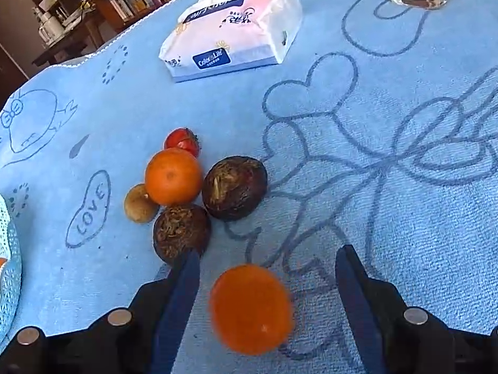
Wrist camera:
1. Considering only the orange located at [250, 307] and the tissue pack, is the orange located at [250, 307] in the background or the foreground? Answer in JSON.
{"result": "the foreground"}
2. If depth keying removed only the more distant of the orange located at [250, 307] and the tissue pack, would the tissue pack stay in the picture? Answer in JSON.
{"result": "no"}
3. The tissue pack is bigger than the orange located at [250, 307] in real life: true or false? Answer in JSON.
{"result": "true"}
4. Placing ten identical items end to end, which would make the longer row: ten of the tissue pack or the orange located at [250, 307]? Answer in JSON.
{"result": "the tissue pack"}
